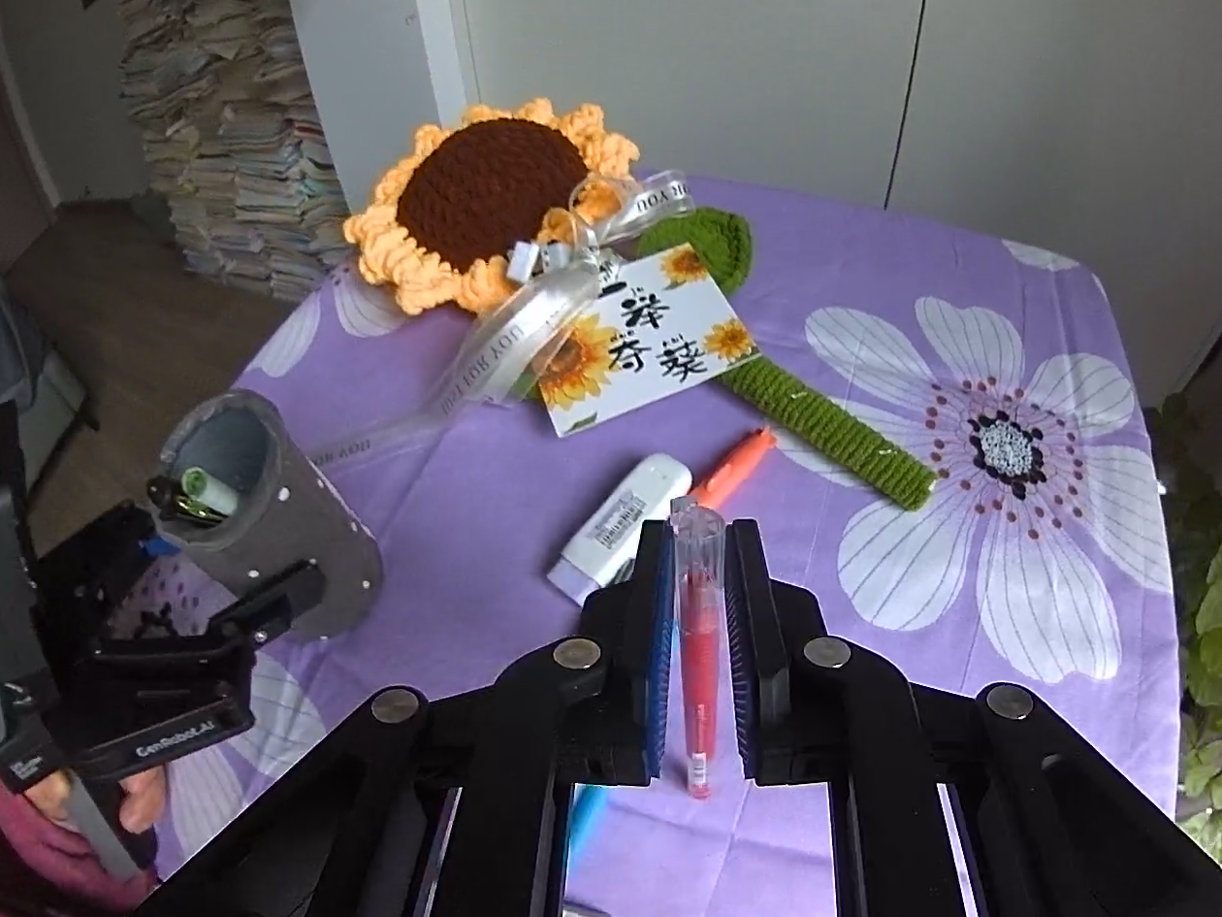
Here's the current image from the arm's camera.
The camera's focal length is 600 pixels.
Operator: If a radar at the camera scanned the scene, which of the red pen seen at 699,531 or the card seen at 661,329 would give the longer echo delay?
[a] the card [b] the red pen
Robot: [a]
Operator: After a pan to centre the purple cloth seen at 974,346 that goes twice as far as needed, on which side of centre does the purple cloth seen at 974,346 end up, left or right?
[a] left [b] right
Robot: [a]
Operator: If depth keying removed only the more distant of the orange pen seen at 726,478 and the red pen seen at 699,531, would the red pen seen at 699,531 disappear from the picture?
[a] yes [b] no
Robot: [b]
